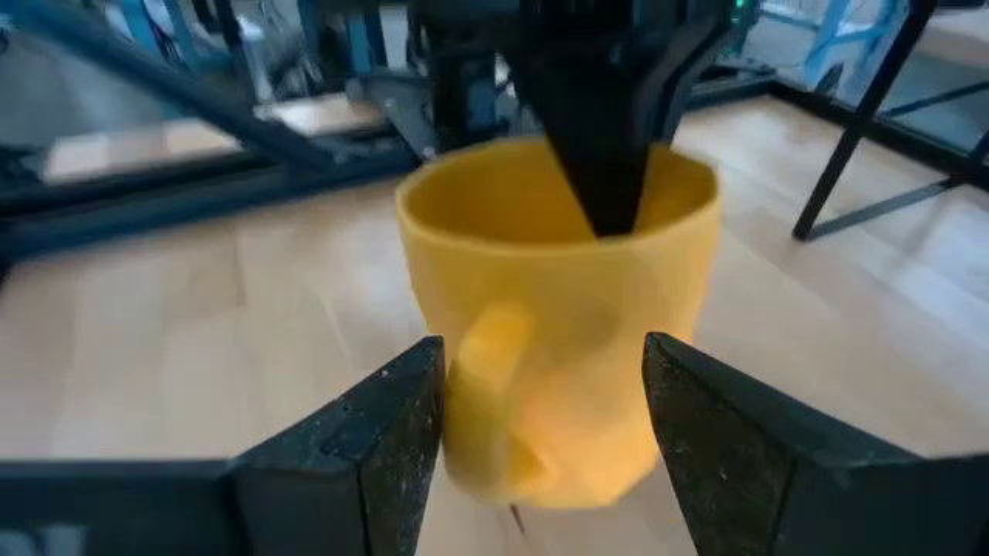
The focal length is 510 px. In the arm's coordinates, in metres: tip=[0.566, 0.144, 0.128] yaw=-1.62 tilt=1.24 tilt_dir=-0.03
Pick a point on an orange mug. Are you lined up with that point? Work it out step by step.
Orange mug: pixel (560, 315)
Where the gripper would land if lowered vertically: (542, 496)
Offset right in the image ≈ 0.004 m
Offset up in the image ≈ 0.013 m
Image right, in the arm's axes = (cos(yaw), sin(yaw)) = (cos(-1.62), sin(-1.62)) = (-0.049, -0.999)
Image up, in the arm's axes = (-sin(yaw), cos(yaw)) = (0.999, -0.049)
Move = offset right × image right + offset up × image up = 0.004 × (-0.049, -0.999) + 0.013 × (0.999, -0.049) = (0.013, -0.005) m
Target = tip + move = (0.566, 0.144) + (0.013, -0.005) = (0.579, 0.139) m
Length of the move = √(0.013² + (-0.005)²) = 0.014 m
Lined up (within 0.02 m)? 0.014 < 0.02, so yes
